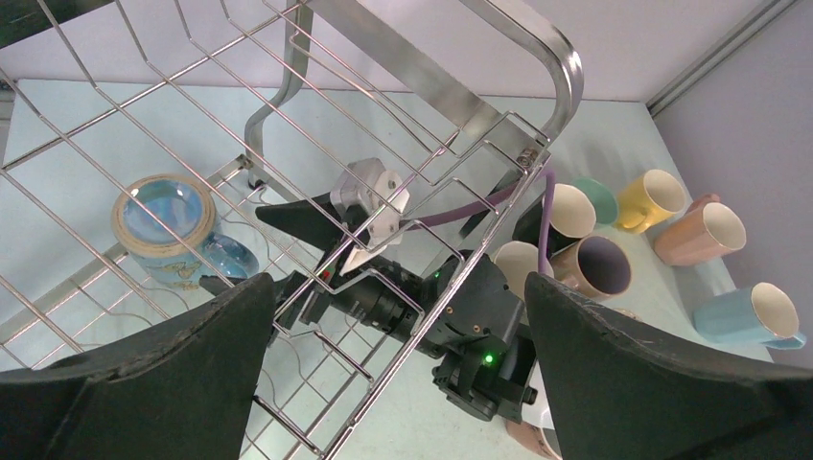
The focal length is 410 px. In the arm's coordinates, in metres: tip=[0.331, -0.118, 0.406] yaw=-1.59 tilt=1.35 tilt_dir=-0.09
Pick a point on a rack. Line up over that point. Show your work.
Rack: at (306, 409)
Spot straight below the gripper: (319, 387)
Error right in the picture ≈ -0.014 m
Error up in the picture ≈ -0.024 m
Picture right, in the arm's axes = (cos(yaw), sin(yaw)) = (cos(-1.59), sin(-1.59)) = (-0.019, -1.000)
Picture up, in the arm's axes = (-sin(yaw), cos(yaw)) = (1.000, -0.019)
Move = error right × picture right + error up × picture up = -0.014 × (-0.019, -1.000) + (-0.024) × (1.000, -0.019) = (-0.024, 0.014) m
Goal = tip + move = (0.331, -0.118) + (-0.024, 0.014) = (0.307, -0.104) m
Length of the move = √((-0.024)² + 0.014²) = 0.028 m
Lined up before moving (within 0.02 m)? 0.028 ≥ 0.02, so no
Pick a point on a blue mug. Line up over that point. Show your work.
Blue mug: at (174, 195)
Spot straight below the gripper: (319, 387)
Error right in the picture ≈ -0.157 m
Error up in the picture ≈ 0.147 m
Picture right, in the arm's axes = (cos(yaw), sin(yaw)) = (cos(-1.59), sin(-1.59)) = (-0.019, -1.000)
Picture up, in the arm's axes = (-sin(yaw), cos(yaw)) = (1.000, -0.019)
Move = error right × picture right + error up × picture up = -0.157 × (-0.019, -1.000) + 0.147 × (1.000, -0.019) = (0.150, 0.154) m
Goal = tip + move = (0.331, -0.118) + (0.150, 0.154) = (0.481, 0.036) m
Length of the move = √(0.150² + 0.154²) = 0.215 m
Lined up before moving (within 0.02 m)? 0.215 ≥ 0.02, so no
